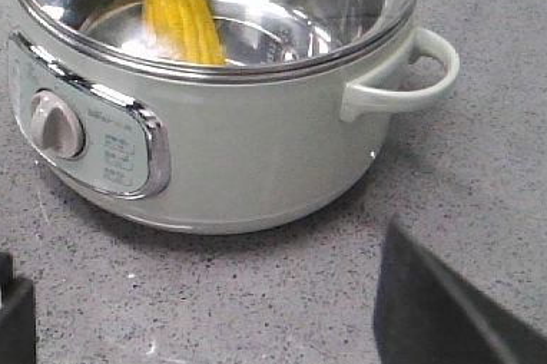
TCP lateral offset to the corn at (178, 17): Left: 1.1 centimeters
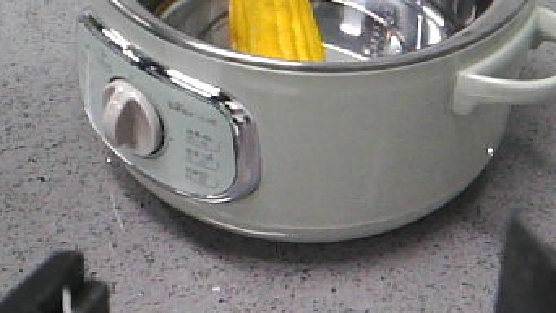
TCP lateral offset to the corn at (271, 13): Left: 1.1 centimeters
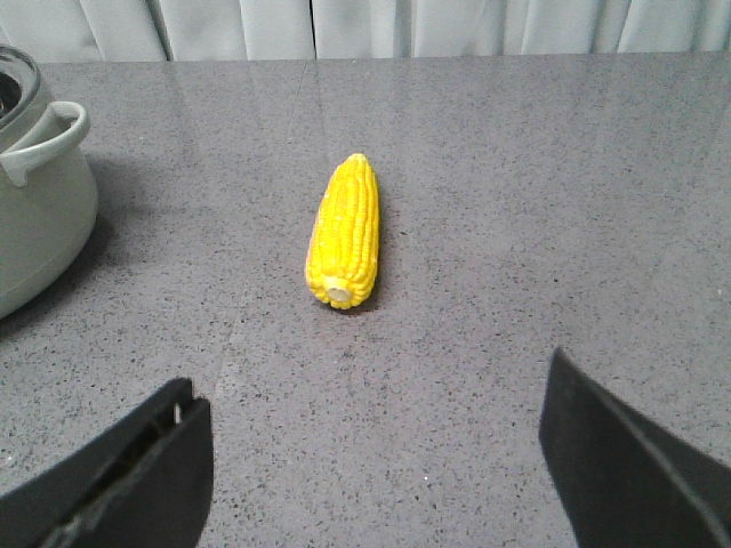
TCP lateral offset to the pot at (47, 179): Left: 22.2 centimeters
